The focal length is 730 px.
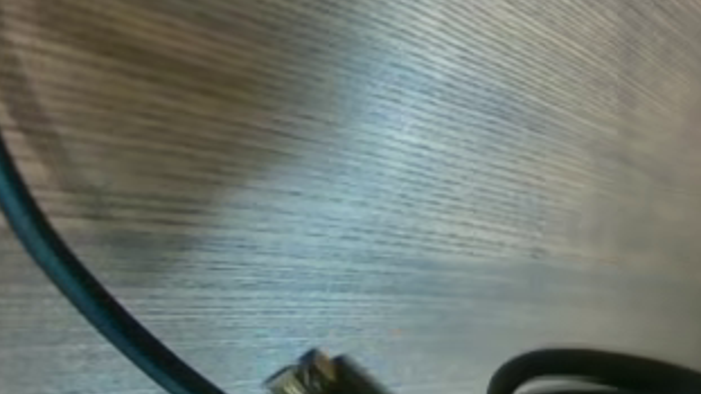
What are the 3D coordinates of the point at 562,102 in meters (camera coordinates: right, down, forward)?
(0.080, -0.035, 0.271)

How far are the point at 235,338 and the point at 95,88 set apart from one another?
0.283ft

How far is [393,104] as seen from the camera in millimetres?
217

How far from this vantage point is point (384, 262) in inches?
9.52

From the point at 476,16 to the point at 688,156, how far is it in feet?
0.62

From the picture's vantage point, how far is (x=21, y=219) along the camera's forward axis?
0.494ft

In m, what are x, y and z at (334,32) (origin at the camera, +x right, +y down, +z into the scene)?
(-0.004, -0.043, 0.193)

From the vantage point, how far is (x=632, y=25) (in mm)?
279

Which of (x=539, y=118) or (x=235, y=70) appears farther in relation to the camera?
(x=539, y=118)

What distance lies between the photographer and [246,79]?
0.18 metres

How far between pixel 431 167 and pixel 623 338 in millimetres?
223

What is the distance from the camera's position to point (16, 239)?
16.3 centimetres

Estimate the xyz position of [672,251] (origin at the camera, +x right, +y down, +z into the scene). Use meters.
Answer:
(0.179, 0.030, 0.392)

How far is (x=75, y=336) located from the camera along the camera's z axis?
0.595 feet

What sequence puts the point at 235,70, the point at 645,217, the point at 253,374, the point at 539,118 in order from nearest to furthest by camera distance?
the point at 235,70
the point at 253,374
the point at 539,118
the point at 645,217

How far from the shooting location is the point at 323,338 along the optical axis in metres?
0.24

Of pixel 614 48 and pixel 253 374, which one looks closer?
pixel 253 374

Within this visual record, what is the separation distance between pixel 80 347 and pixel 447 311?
141 millimetres

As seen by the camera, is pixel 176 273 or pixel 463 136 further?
pixel 463 136

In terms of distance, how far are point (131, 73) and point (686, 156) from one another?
0.29 m

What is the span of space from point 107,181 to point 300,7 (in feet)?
0.20

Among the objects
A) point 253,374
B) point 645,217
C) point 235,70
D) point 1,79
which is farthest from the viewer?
point 645,217

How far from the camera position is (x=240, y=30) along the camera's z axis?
17.6 centimetres
